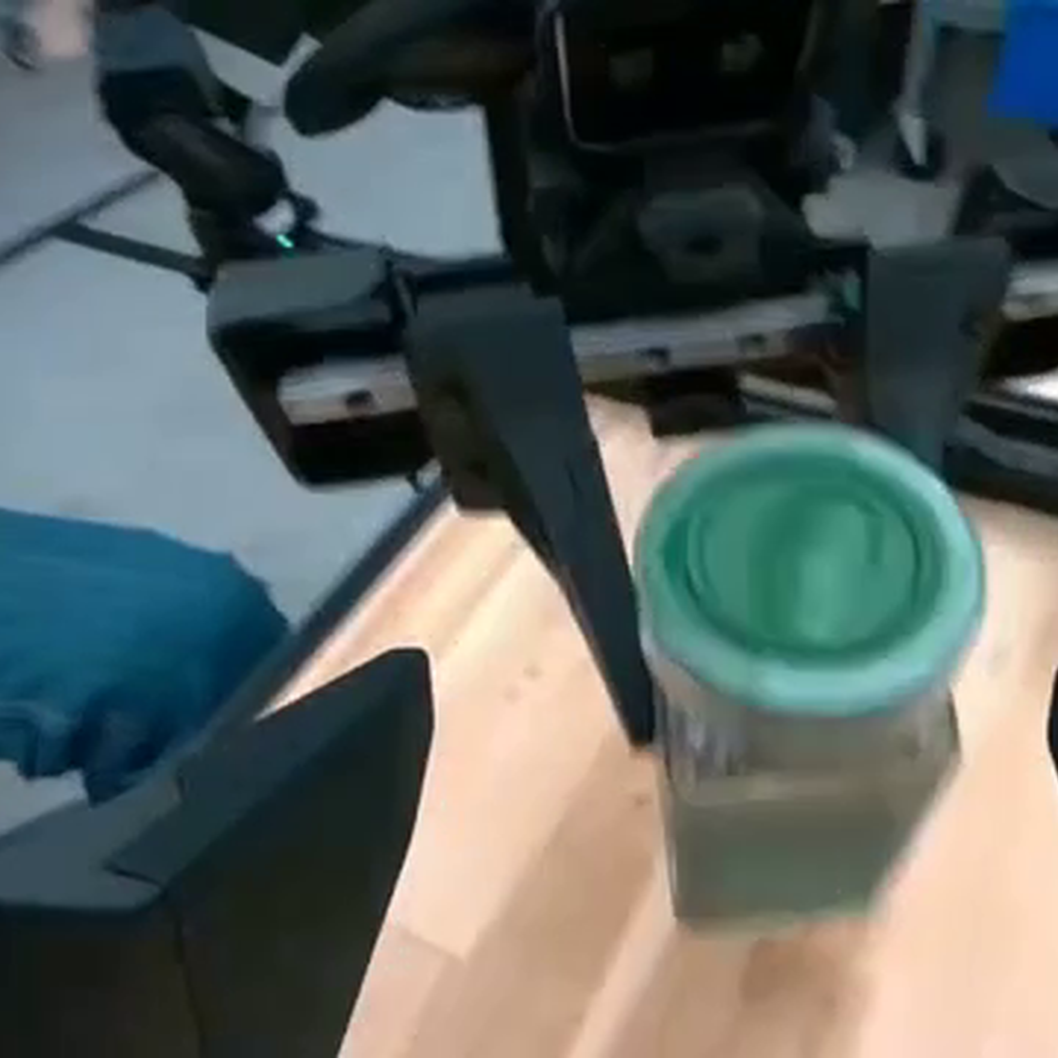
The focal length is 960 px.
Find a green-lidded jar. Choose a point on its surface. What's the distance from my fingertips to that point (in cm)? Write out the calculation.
Where the fingertips would meet: at (749, 698), depth: about 10.9 cm
Green-lidded jar: at (806, 553), depth: about 11.7 cm
Ahead = object depth - fingertip depth = 11.7 - 10.9 = 0.8 cm
Right of the fingertips: about 0.8 cm
Down from the fingertips: about -1.6 cm
Total distance = sqrt(ahead^2 + right^2 + down^2) = sqrt(0.8^2 + 0.8^2 + (-1.6)^2) = 2.0 cm
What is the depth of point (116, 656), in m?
0.527
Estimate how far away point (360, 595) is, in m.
0.464
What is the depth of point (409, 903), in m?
0.355
